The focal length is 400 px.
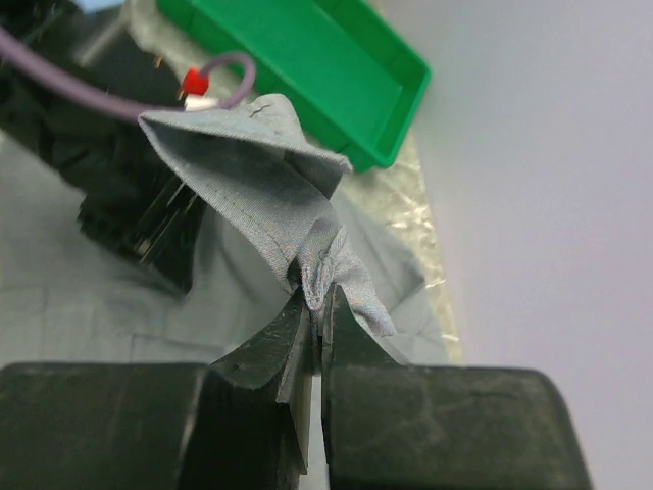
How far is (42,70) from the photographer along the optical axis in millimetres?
184

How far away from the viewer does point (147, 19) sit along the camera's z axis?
48.0cm

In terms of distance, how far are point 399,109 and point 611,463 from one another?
0.547 m

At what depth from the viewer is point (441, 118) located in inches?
25.34

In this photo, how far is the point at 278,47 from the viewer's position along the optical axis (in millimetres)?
576

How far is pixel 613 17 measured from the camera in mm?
441

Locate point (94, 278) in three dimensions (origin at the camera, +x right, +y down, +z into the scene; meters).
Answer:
(-0.222, 0.032, 0.366)

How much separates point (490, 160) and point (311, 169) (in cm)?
50.2

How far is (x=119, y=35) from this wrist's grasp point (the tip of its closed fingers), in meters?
0.162

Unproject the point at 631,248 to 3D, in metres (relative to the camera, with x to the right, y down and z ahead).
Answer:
(0.320, 0.006, 0.428)

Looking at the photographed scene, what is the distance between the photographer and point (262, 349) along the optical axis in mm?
84

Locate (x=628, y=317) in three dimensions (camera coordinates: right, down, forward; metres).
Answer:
(0.319, 0.082, 0.431)

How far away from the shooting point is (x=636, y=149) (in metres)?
0.424

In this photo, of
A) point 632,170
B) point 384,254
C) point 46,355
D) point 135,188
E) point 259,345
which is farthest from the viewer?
point 384,254

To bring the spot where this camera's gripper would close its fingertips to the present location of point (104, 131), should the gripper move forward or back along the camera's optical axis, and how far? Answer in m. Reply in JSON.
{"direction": "forward", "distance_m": 0.060}

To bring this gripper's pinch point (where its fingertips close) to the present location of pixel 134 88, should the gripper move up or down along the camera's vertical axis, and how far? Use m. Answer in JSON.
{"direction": "up", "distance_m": 0.098}

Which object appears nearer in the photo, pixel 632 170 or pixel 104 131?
pixel 104 131

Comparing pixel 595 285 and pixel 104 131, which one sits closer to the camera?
pixel 104 131

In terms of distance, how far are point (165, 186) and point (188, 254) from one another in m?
0.079

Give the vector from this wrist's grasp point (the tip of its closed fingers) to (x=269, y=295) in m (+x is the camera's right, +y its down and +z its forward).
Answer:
(-0.069, 0.042, 0.310)

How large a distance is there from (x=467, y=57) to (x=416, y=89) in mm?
87

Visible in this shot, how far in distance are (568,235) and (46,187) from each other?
0.568 meters

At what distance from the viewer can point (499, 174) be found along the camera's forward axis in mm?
559

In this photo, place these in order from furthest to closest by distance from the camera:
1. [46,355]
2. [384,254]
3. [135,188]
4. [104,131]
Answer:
[384,254] > [46,355] > [135,188] > [104,131]

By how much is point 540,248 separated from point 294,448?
1.710 ft

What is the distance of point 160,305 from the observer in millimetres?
387

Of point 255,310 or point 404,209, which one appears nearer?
point 255,310
